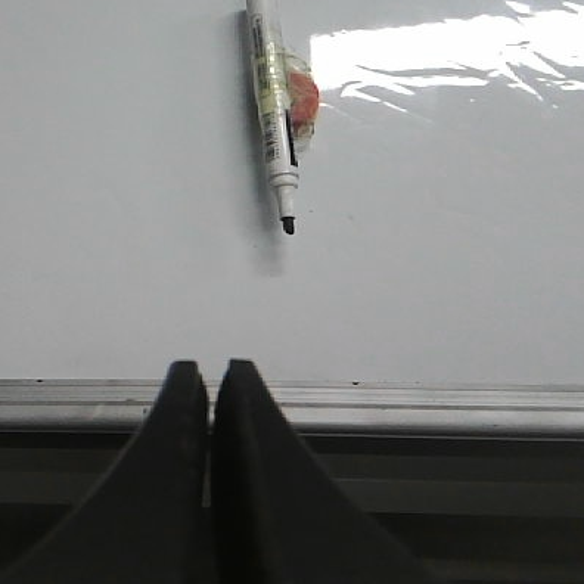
Prompt: Measure the sideways offset of the whiteboard located at column 2, row 177 from the jaws. In cm, please.
Response: 9.8 centimeters left

Prompt: Determine if the end effector, advanced 10 centimeters along its pointing direction, would still be short of the white marker located at column 267, row 67.
Response: yes

Prompt: After a 12 centimeters push forward along its pointing axis, is the end effector still shy of the whiteboard located at column 2, row 177?
Response: yes

Prompt: Do I correct left or right to get aligned with the white marker located at column 267, row 67?
Response: right

